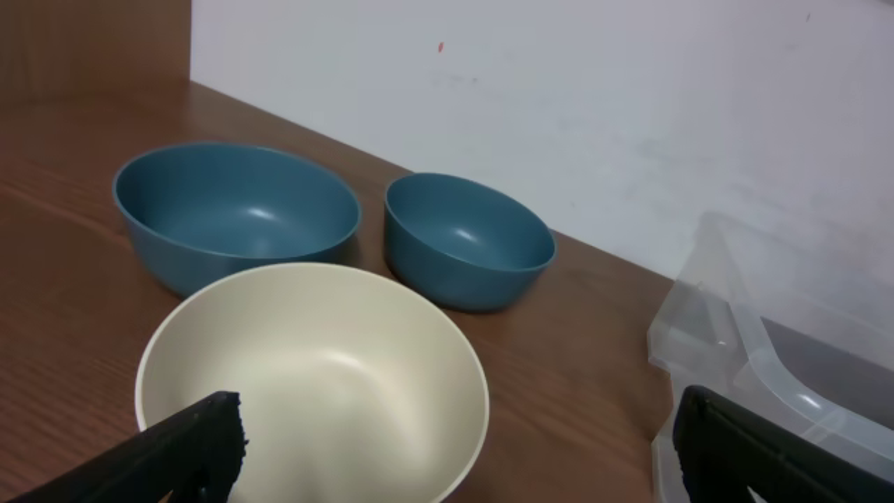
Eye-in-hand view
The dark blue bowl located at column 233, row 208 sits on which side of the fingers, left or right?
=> Left
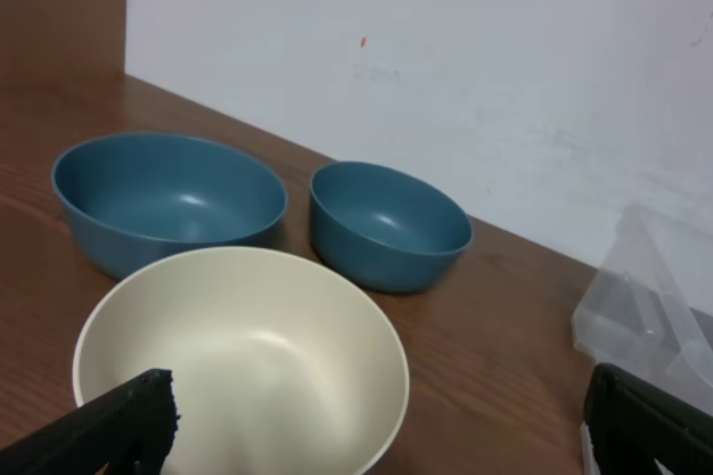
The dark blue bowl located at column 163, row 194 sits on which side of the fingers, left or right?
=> Left
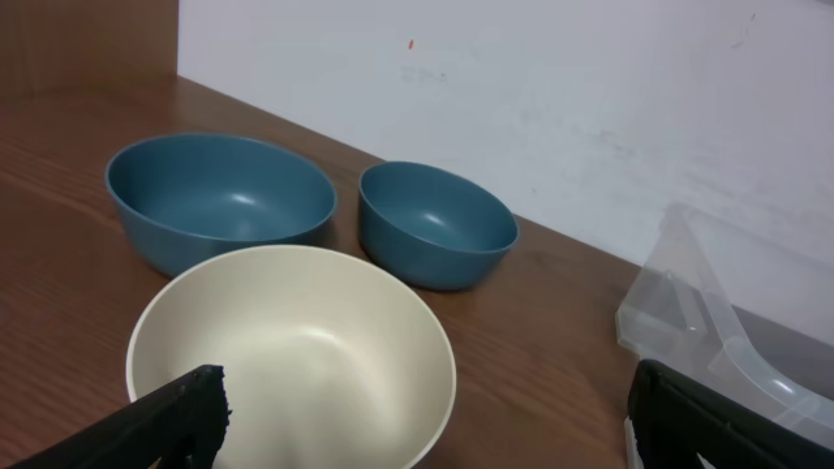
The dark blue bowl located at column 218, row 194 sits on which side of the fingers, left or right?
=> Left
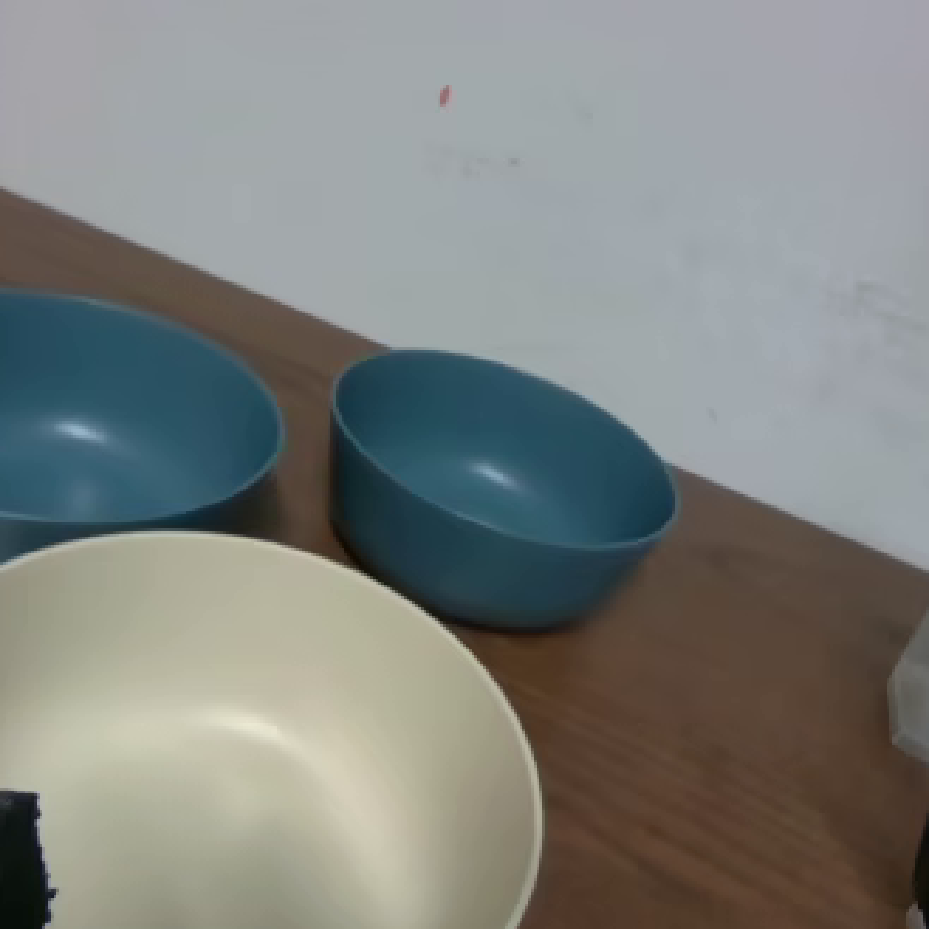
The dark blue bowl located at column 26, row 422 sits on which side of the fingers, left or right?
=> Left
